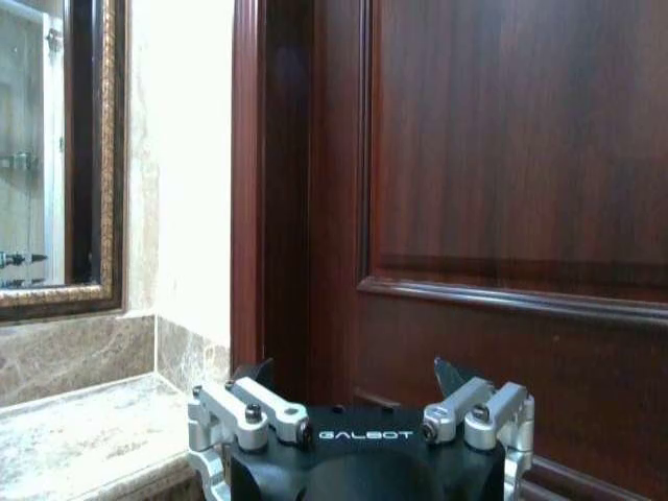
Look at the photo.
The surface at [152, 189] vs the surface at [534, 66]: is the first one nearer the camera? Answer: no
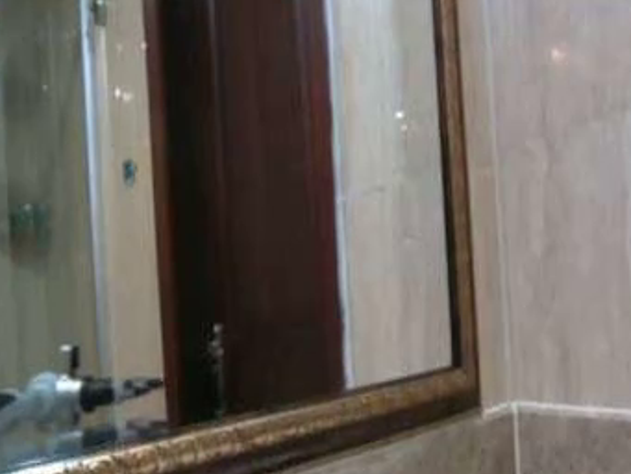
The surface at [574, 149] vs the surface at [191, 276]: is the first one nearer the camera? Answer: yes
